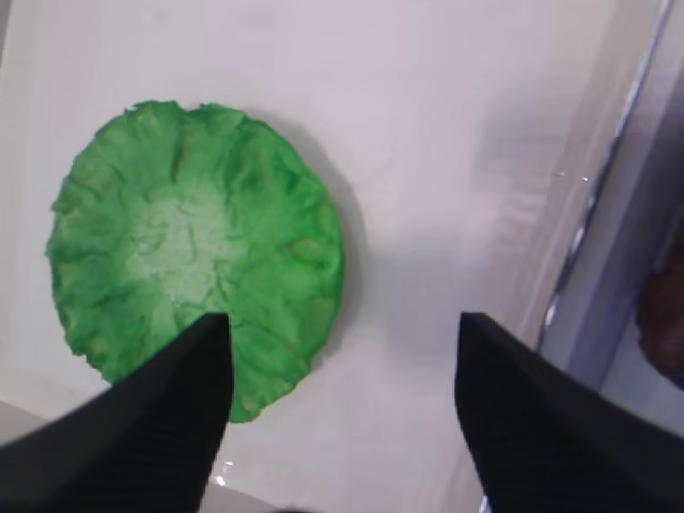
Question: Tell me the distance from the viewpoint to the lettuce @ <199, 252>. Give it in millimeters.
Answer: Approx. 194 millimeters.

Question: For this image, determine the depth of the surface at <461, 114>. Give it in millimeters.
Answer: Approx. 191 millimeters.

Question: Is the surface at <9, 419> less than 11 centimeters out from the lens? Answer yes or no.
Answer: No.

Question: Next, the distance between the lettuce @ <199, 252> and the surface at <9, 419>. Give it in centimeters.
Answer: Approx. 14.2 centimeters.

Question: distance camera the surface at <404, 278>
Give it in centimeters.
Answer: Approx. 20.3 centimeters.

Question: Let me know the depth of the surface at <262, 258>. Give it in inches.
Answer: Approx. 7.4 inches.

